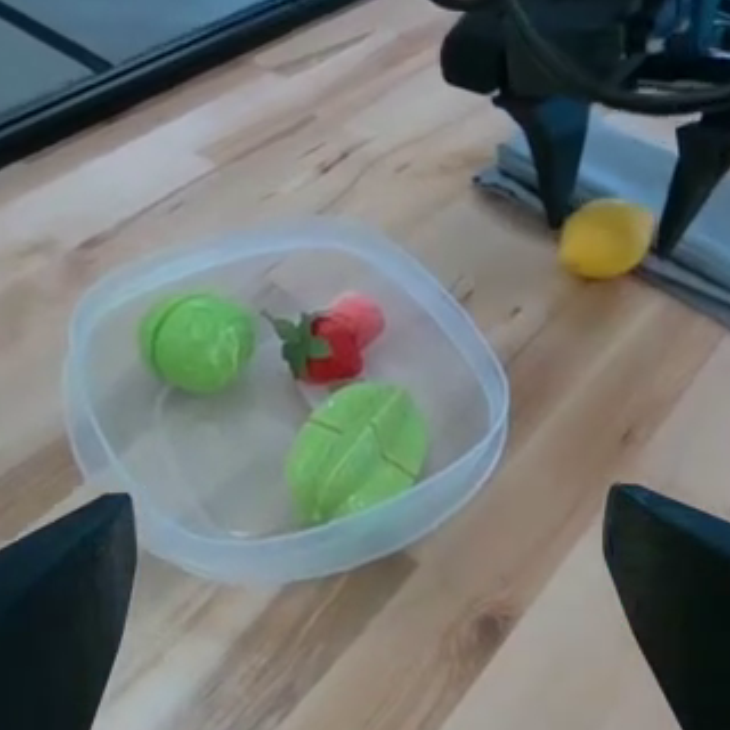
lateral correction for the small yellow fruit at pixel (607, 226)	right
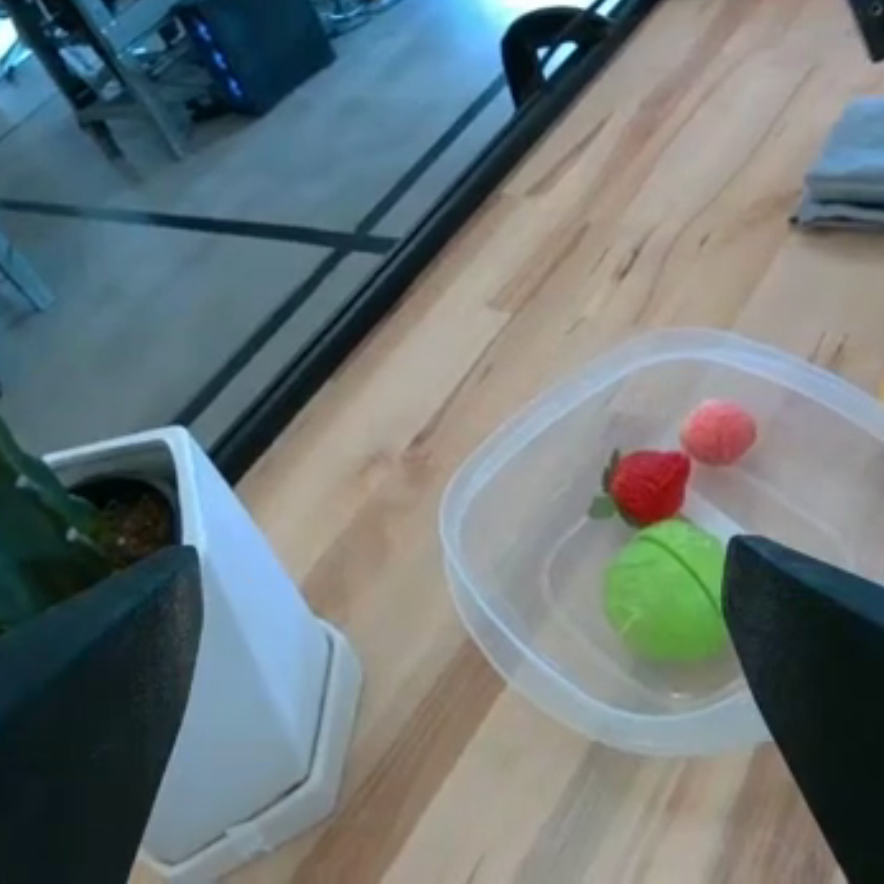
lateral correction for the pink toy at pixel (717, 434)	right
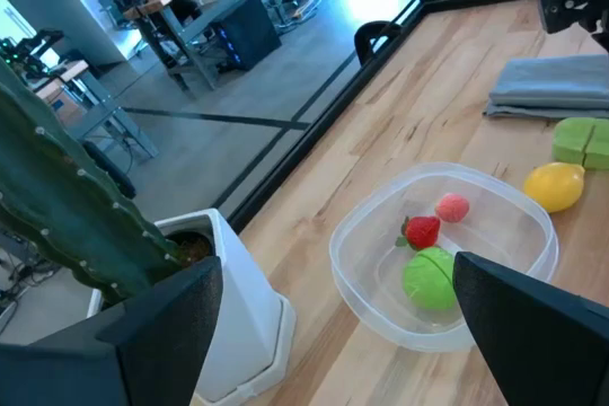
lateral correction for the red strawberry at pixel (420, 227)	right
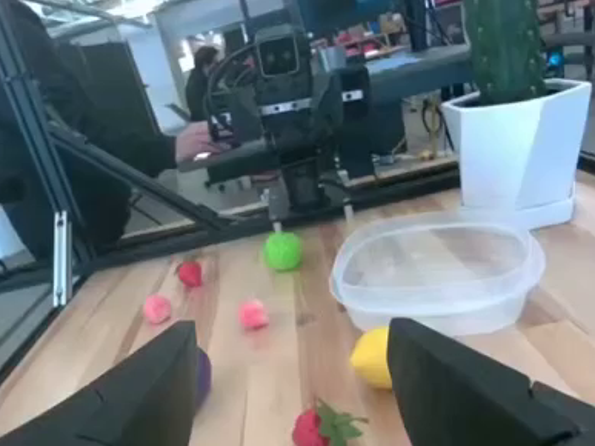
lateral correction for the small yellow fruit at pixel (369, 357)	right
